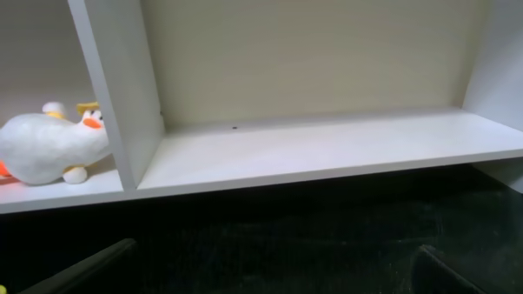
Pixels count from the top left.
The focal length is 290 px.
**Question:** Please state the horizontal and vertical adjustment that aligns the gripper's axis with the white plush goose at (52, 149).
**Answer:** left: 0.230m, then down: 0.052m

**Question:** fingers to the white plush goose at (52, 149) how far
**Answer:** 0.296m

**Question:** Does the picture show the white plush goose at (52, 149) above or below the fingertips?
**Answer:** above

